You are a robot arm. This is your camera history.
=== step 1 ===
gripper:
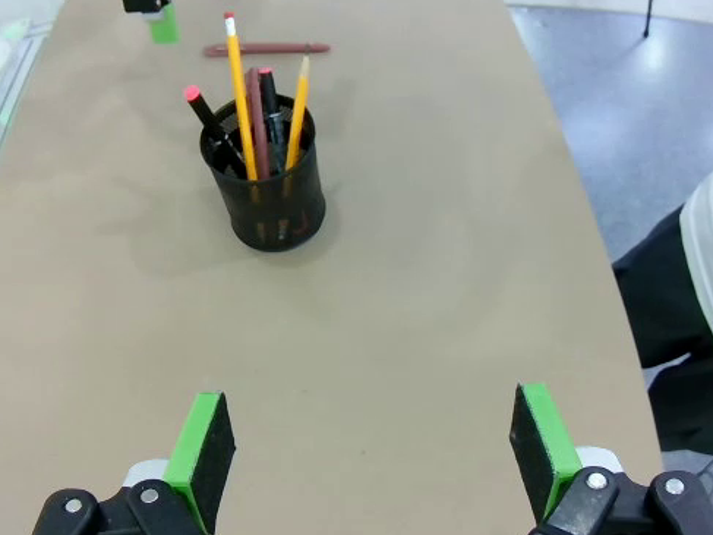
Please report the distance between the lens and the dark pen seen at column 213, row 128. The dark pen seen at column 213, row 128 lies at roughly 36.3 cm from the camera.
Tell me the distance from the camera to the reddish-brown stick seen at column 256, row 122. The estimated depth of the reddish-brown stick seen at column 256, row 122 from the camera is 37.5 cm.
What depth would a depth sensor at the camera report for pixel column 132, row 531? Pixel column 132, row 531 sits 9.0 cm from the camera.
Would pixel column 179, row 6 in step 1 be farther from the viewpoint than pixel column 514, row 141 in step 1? yes
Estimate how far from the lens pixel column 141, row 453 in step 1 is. The z-distance from the camera to pixel column 141, row 453 in step 1 is 35.8 cm.
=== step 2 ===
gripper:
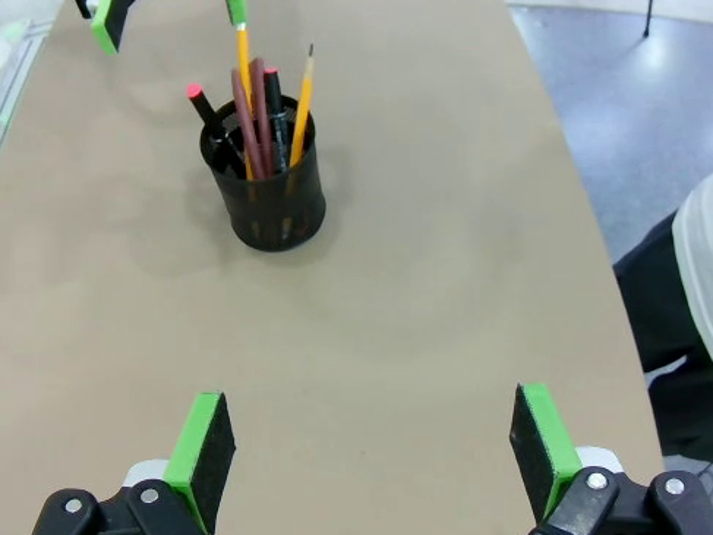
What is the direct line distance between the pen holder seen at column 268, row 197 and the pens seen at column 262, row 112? Taking depth into account, the pen holder seen at column 268, row 197 and the pens seen at column 262, row 112 are 6.3 cm apart.
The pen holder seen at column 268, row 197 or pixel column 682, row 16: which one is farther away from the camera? Of the pen holder seen at column 268, row 197 and pixel column 682, row 16, the one farther from the camera is pixel column 682, row 16.
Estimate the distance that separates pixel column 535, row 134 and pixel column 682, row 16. Pixel column 682, row 16 lies at a distance from pixel column 535, row 134 of about 239.0 cm.
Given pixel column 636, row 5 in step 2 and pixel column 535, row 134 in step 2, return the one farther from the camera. Of the two, pixel column 636, row 5 in step 2 and pixel column 535, row 134 in step 2, the farther is pixel column 636, row 5 in step 2.
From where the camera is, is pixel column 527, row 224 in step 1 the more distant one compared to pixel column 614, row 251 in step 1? no
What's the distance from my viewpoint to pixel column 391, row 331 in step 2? Looking through the camera, pixel column 391, row 331 in step 2 is about 39.9 cm away.
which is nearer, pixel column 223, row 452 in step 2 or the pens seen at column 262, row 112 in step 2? Of pixel column 223, row 452 in step 2 and the pens seen at column 262, row 112 in step 2, nearest the camera position is pixel column 223, row 452 in step 2.
